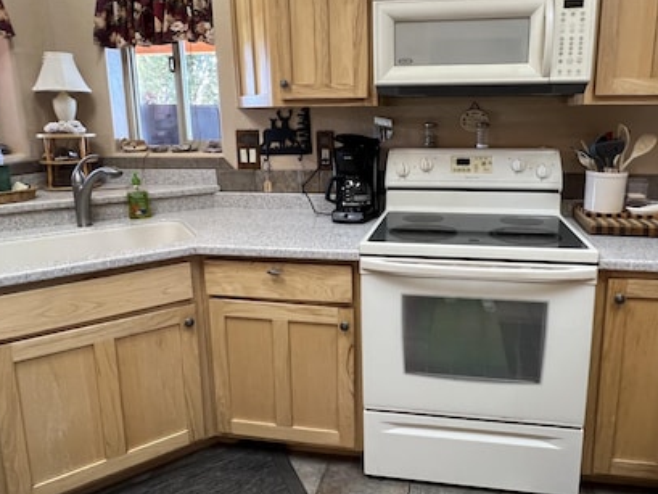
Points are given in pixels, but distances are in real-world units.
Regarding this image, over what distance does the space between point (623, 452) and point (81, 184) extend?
2.27m

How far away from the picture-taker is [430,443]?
5.26 ft

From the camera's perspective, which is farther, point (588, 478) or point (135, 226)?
point (135, 226)

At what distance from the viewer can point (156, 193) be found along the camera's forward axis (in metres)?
2.14

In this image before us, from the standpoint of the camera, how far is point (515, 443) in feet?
4.94

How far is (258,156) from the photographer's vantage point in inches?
86.8

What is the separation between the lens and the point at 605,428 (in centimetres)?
143

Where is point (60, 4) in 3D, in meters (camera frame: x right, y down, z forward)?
(-1.33, -1.24, 2.30)

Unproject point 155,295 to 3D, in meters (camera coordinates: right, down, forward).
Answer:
(-0.58, 0.15, 1.66)

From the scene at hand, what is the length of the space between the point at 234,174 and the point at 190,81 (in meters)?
0.59

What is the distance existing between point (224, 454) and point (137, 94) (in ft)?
5.98

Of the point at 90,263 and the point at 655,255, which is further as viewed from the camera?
the point at 90,263

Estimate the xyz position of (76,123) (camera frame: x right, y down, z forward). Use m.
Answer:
(-1.19, -0.61, 2.25)

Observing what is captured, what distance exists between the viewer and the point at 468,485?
1.62 m

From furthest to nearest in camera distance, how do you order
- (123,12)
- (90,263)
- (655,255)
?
(123,12), (90,263), (655,255)

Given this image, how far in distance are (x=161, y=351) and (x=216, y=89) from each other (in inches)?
52.0

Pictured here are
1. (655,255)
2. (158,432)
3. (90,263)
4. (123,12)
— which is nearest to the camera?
(655,255)

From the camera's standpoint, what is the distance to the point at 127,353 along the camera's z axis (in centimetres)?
167

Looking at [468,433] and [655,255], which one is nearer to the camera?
[655,255]

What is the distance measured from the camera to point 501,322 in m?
1.41

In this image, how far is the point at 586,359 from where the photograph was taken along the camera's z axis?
135cm

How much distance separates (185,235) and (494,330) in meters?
1.30

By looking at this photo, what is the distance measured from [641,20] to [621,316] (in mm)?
992
